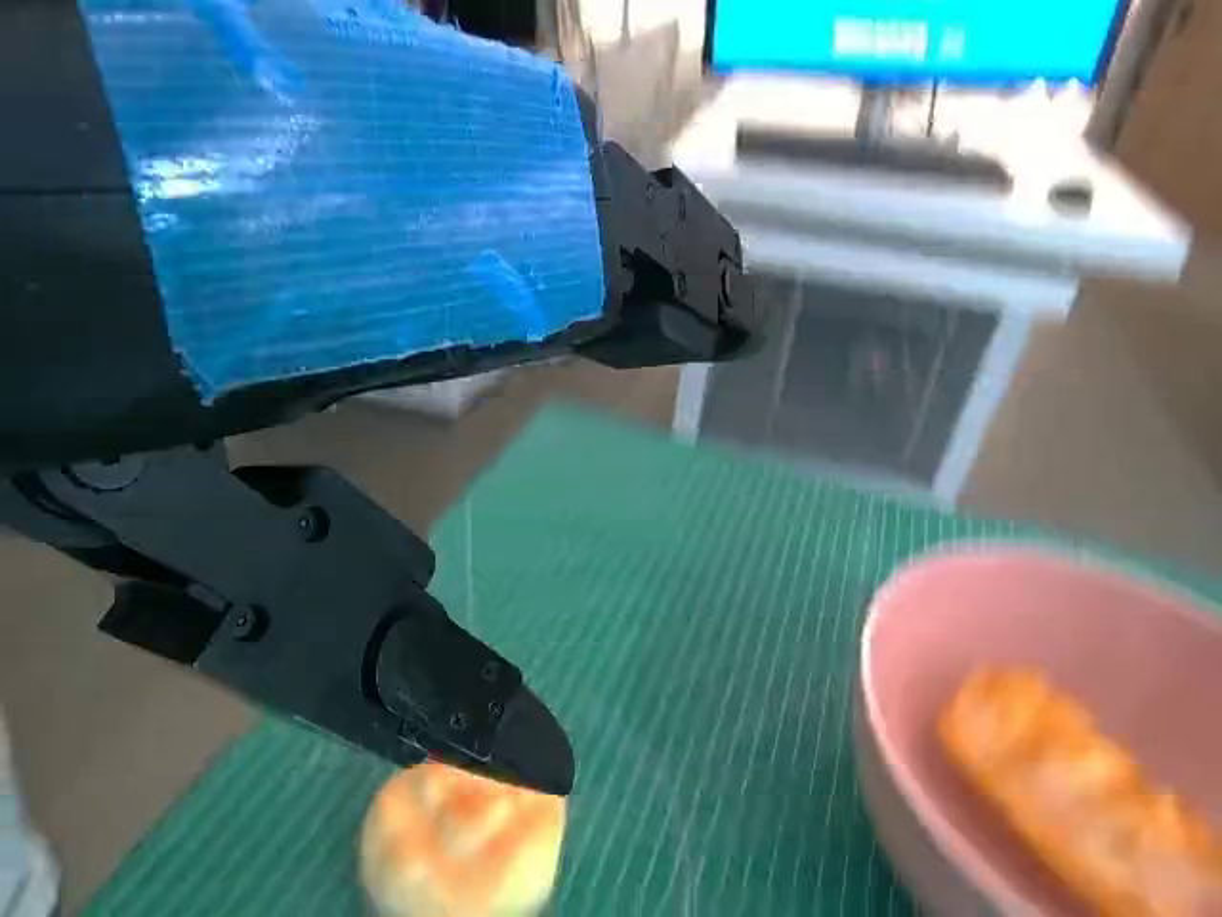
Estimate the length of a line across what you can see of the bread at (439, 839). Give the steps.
True size ~ 7.3 cm
Endpoints: (361, 839), (560, 839)
Apparent size = 560 - 361 = 199 px
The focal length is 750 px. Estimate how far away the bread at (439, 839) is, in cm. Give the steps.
Distance = focal length * true size / apparent size = 750 * 7.3 / 199 = 27.5 cm
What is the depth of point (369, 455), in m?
1.713
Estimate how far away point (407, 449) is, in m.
1.736
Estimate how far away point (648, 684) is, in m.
0.383
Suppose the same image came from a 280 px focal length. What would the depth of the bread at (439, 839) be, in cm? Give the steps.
Distance = focal length * true size / apparent size = 280 * 7.3 / 199 = 10.3 cm
